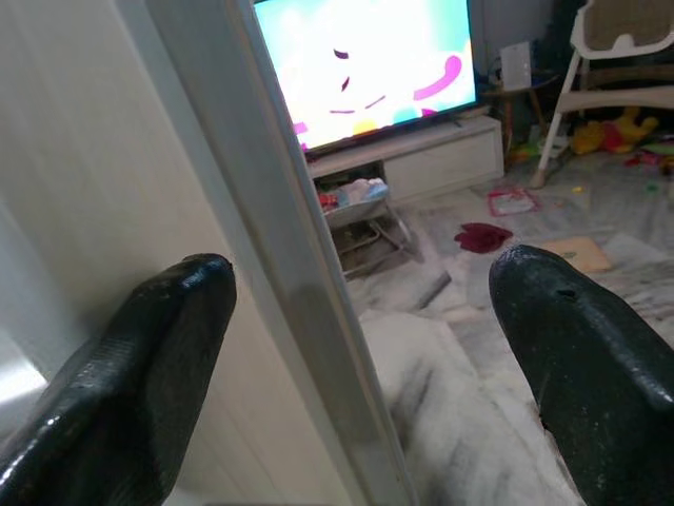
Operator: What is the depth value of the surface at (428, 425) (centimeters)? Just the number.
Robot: 100.6
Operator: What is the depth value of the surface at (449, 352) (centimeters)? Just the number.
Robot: 118.5
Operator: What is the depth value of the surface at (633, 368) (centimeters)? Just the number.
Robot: 6.0
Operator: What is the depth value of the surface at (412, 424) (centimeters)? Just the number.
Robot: 101.9
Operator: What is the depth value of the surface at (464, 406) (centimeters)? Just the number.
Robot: 102.4
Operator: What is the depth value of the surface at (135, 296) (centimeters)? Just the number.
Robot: 7.4
